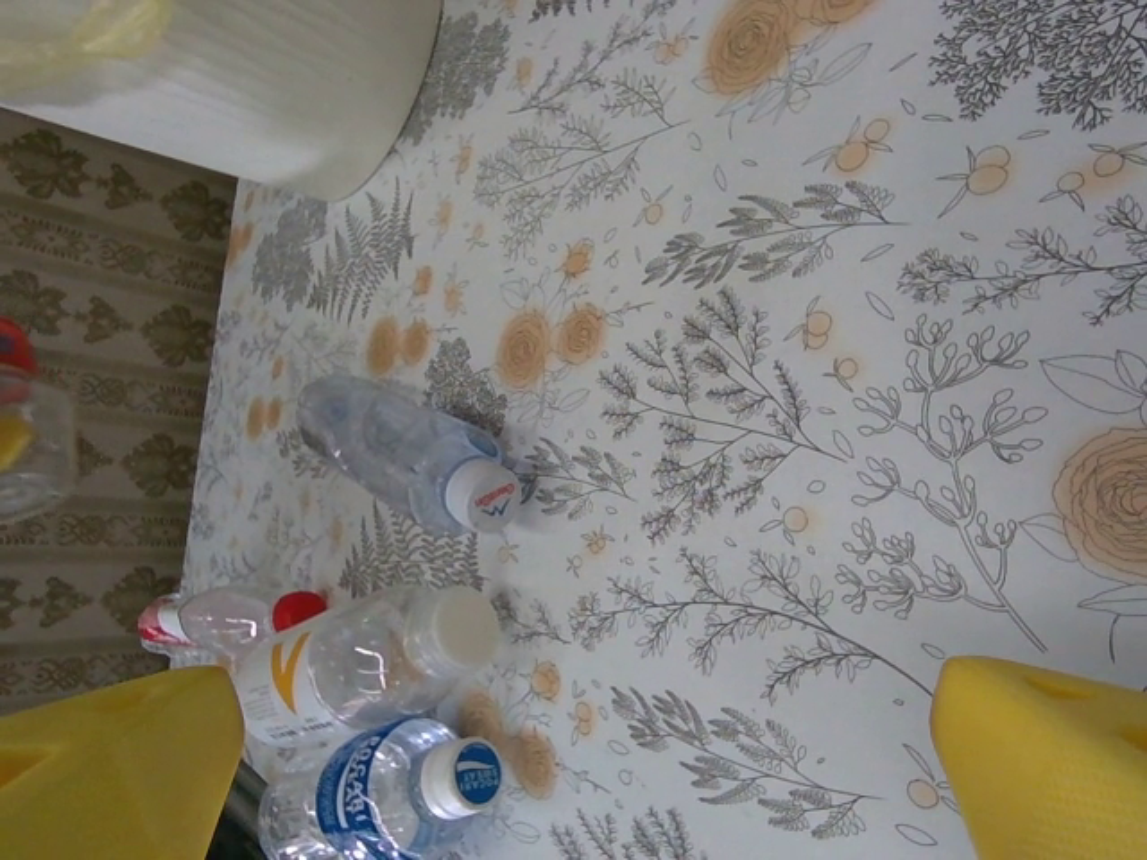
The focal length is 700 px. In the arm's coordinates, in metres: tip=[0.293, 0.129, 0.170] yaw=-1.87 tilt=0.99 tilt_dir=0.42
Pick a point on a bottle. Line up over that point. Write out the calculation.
Bottle: at (436, 466)
Going straight down, the gripper lands at: (967, 637)
Error right in the image ≈ -0.205 m
Error up in the image ≈ 0.074 m
Image right, in the arm's axes = (cos(yaw), sin(yaw)) = (cos(-1.87), sin(-1.87)) = (-0.295, -0.956)
Image up, in the arm's axes = (-sin(yaw), cos(yaw)) = (0.956, -0.295)
Move = error right · image right + error up · image up = -0.205 · (-0.295, -0.956) + 0.074 · (0.956, -0.295) = (0.131, 0.174) m
Target = tip + move = (0.293, 0.129) + (0.131, 0.174) = (0.424, 0.303) m
Length of the move = √(0.131² + 0.174²) = 0.218 m
Lined up before moving (within 0.02 m)? 0.218 ≥ 0.02, so no
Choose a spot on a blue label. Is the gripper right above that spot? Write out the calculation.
Blue label: at (475, 765)
Going straight down, the gripper lands at: (967, 637)
Error right in the image ≈ -0.193 m
Error up in the image ≈ -0.056 m
Image right, in the arm's axes = (cos(yaw), sin(yaw)) = (cos(-1.87), sin(-1.87)) = (-0.295, -0.956)
Image up, in the arm's axes = (-sin(yaw), cos(yaw)) = (0.956, -0.295)
Move = error right · image right + error up · image up = -0.193 · (-0.295, -0.956) + (-0.056) · (0.956, -0.295) = (0.003, 0.201) m
Target = tip + move = (0.293, 0.129) + (0.003, 0.201) = (0.296, 0.330) m
Length of the move = √(0.003² + 0.201²) = 0.201 m
Lined up (within 0.02 m)? 0.201 ≥ 0.02, so no
